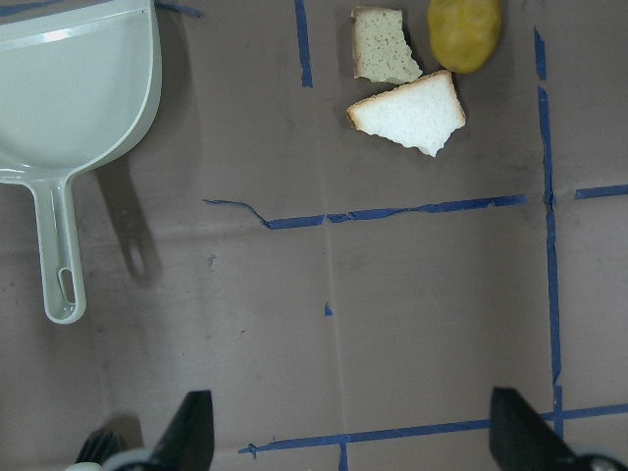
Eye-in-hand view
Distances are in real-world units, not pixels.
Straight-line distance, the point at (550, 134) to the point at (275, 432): 16.8 inches.
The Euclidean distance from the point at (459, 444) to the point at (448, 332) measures 5.0 inches.
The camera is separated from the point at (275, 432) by 19.4 inches.
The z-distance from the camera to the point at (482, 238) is 18.8 inches.
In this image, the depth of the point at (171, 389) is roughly 19.2 inches.
